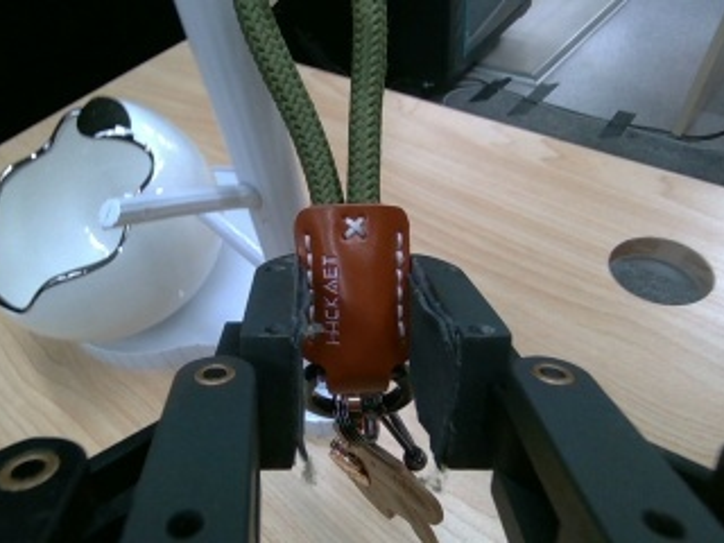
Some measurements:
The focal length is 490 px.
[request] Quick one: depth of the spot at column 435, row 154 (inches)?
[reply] It's 14.7 in away.
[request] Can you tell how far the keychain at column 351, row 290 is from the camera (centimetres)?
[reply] The camera is 9.2 cm from the keychain at column 351, row 290.
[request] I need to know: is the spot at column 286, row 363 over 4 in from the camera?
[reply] No.
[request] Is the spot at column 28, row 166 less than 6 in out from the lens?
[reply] No.
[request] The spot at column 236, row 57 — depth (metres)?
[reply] Somewhere near 0.101 m.
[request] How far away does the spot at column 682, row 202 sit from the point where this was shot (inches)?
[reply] The spot at column 682, row 202 sits about 12.5 in away.
